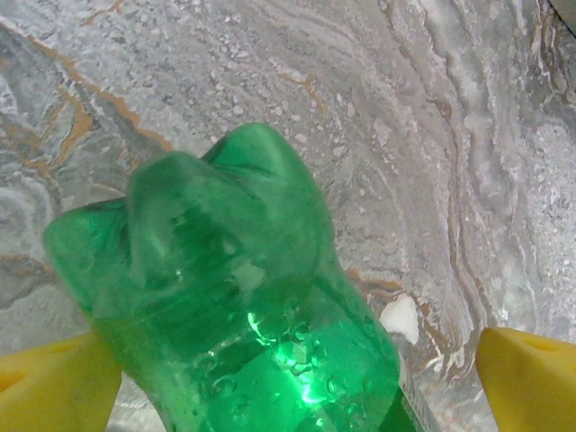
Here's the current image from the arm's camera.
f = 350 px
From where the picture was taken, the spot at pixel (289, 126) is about one hundred twenty-seven millimetres away.
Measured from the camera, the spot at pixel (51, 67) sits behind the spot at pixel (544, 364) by thirty-four millimetres.
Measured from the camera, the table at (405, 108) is one hundred forty-four millimetres away.
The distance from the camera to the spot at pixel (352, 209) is one hundred thirty-six millimetres.
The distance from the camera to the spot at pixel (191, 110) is one hundred sixteen millimetres.
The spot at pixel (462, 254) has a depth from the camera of one hundred fifty-four millimetres.
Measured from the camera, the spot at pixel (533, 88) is one hundred seventy millimetres away.
